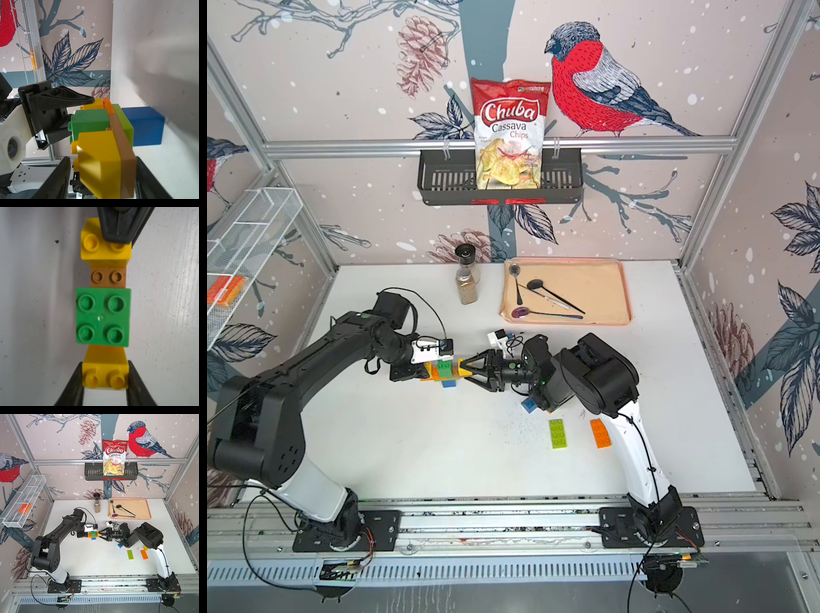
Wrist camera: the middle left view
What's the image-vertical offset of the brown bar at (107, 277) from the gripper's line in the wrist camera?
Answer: 0.063 meters up.
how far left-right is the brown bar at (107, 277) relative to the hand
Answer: 0.003 meters to the right.
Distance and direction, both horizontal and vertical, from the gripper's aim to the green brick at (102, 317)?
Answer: 0.001 meters to the left; 0.042 meters up.
